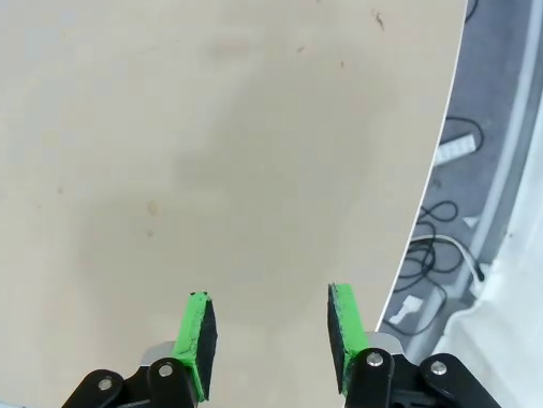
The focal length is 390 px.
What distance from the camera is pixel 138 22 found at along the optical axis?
0.244 metres

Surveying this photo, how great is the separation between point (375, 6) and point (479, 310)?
4.820ft

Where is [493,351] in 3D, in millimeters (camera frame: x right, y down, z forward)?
(846, 549, 1232)

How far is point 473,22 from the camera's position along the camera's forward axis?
1.083 meters

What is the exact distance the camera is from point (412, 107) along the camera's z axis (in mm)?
294

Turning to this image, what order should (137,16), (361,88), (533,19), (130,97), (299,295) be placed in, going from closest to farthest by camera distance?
1. (137,16)
2. (130,97)
3. (361,88)
4. (299,295)
5. (533,19)

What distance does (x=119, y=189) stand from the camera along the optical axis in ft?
0.945

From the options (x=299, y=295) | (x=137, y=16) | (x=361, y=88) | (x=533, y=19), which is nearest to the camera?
(x=137, y=16)

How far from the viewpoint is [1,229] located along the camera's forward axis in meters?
0.284

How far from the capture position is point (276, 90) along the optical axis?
27.7cm

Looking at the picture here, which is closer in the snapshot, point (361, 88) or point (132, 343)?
point (361, 88)

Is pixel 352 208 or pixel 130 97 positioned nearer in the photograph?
pixel 130 97

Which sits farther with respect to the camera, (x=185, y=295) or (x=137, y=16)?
(x=185, y=295)

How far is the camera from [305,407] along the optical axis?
0.412m

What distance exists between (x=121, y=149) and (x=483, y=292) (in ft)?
4.961

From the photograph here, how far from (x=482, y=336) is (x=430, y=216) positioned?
0.544 m

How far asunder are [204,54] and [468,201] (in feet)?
4.322

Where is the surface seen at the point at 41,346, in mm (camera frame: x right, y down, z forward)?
(-239, 145, 334)

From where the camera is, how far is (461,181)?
1286 millimetres

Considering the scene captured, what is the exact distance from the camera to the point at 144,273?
0.318 meters

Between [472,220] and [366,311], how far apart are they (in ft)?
3.924

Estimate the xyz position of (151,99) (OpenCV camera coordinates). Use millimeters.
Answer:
(-86, -77, 267)
